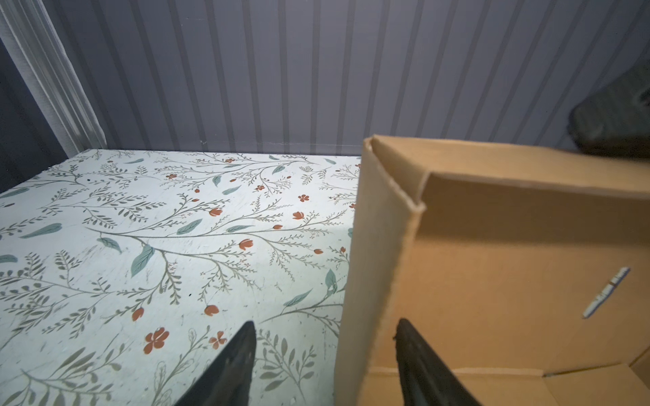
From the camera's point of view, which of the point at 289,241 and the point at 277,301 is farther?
the point at 289,241

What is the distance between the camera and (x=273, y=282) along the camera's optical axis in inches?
8.51

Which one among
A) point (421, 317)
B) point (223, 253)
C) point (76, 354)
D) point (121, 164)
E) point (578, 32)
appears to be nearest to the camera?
point (421, 317)

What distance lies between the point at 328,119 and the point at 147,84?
13.21 inches

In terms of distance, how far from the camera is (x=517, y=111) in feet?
1.57

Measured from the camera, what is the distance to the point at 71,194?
305 mm

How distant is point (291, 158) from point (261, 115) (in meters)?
0.11

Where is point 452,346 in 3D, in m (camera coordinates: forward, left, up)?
(0.139, -0.077, -0.082)

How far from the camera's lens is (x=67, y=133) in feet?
1.35

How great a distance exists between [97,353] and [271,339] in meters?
0.12

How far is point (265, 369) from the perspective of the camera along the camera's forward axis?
15.9cm

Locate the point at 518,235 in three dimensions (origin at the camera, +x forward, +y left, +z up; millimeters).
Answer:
(106, -90, -14)

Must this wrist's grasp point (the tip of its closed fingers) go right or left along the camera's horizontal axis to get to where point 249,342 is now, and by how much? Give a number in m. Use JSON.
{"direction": "left", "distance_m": 0.028}

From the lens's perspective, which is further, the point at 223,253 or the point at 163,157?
the point at 163,157

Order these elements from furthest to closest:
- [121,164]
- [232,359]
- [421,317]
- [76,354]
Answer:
[121,164] → [76,354] → [421,317] → [232,359]

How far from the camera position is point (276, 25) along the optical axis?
379 mm

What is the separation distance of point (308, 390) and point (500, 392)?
122 millimetres

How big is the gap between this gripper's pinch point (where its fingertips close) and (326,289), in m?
0.12

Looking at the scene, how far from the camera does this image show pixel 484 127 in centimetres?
49.2

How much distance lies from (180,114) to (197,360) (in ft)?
1.41

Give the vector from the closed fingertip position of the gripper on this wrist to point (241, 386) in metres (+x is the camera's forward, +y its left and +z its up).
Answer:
(-0.015, 0.028, -0.008)

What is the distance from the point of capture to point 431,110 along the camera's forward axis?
1.533ft

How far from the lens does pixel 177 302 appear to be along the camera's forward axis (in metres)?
0.19

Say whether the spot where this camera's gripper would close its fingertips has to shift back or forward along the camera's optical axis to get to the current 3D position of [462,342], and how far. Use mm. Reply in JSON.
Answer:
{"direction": "forward", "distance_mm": 43}

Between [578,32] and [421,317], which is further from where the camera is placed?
[578,32]

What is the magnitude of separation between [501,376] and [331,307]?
12.2 centimetres

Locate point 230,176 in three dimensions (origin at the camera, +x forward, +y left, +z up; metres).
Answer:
(0.368, 0.153, 0.041)
